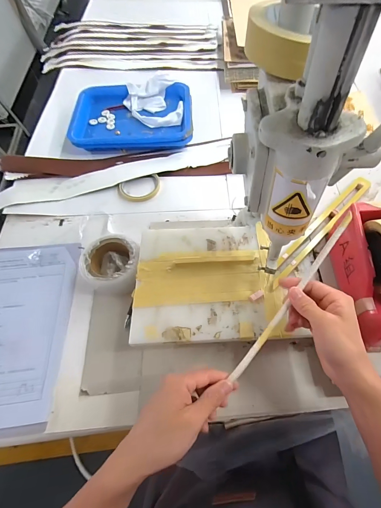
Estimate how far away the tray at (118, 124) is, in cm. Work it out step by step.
Endpoints: (69, 120), (192, 115)
Real size: about 30.7 cm
Apparent size = sqrt((192 - 69)^2 + (120 - 115)^2) = 123 px
Focal length: about 280 px
Distance = focal length * real size / apparent size = 280 * 30.7 / 123 = 69.9 cm
